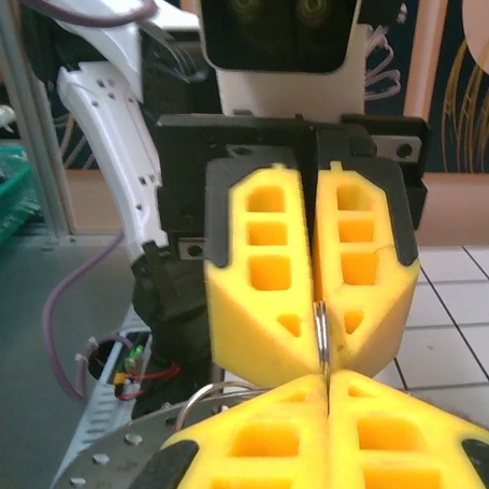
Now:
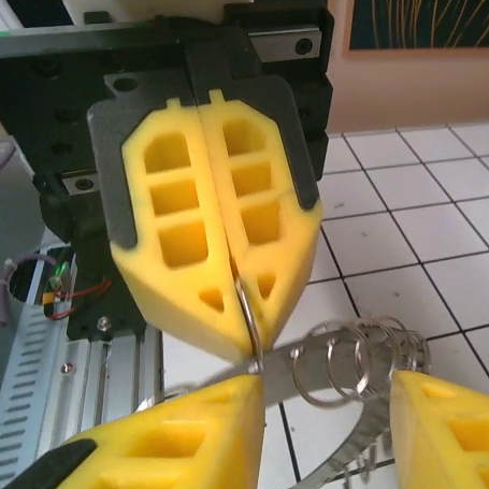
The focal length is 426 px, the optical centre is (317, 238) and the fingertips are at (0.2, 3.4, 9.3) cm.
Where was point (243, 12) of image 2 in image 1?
[357, 119]
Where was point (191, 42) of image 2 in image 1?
[321, 129]
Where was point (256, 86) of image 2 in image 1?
[370, 163]
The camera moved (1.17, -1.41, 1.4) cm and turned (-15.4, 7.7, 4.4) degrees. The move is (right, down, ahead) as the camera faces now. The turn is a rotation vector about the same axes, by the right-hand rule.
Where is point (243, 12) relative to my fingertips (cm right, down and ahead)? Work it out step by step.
In image 1: (357, 119)
Lens distortion: small
With the camera's turn undone = (357, 119) rotated by (15.4, -7.7, -4.4) degrees = (286, -18)
Parallax in x = 286 − 243 = 43 px
Pixels from centre = 286 − 317 = -31 px
Depth = (focal length × move right − pixels from centre × move ahead) / parallax = (426 × 1.17 − (-31) × 1.4) / 43 = (498.42 − (-43.4)) / 43 = 541.82 / 43 = 12.6 cm
Right of the camera = (x − centre x) × depth / focal length = (243 − 317) × 12.6 / 426 = -2.2 cm
Down from the camera = (y − centre y) × depth / focal length = (12 − 238) × 12.6 / 426 = -6.7 cm
From the fingertips = (right, down, depth) − fingertips = (-2.2, -6.7, 12.6) − (0.2, 3.4, 9.3) = (-2.4, -10.1, 3.3) cm
Would closing now pinch that exact spot? no
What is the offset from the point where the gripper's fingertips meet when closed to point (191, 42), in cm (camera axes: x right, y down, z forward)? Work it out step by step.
In image 1: (321, 129)
Lens distortion: small
With the camera's turn undone = (321, 129) rotated by (15.4, -7.7, -4.4) degrees = (246, -5)
Parallax in x = 246 − 191 = 55 px
Pixels from centre = 246 − 317 = -71 px
Depth = (focal length × move right − pixels from centre × move ahead) / parallax = (426 × 1.17 − (-71) × 1.4) / 55 = (498.42 − (-99.4)) / 55 = 597.82 / 55 = 10.9 cm
Right of the camera = (x − centre x) × depth / focal length = (191 − 317) × 10.9 / 426 = -3.2 cm
Down from the camera = (y − centre y) × depth / focal length = (42 − 238) × 10.9 / 426 = -5.0 cm
From the fingertips = (right, down, depth) − fingertips = (-3.2, -5.0, 10.9) − (0.2, 3.4, 9.3) = (-3.4, -8.4, 1.6) cm
Would closing now pinch that exact spot? no
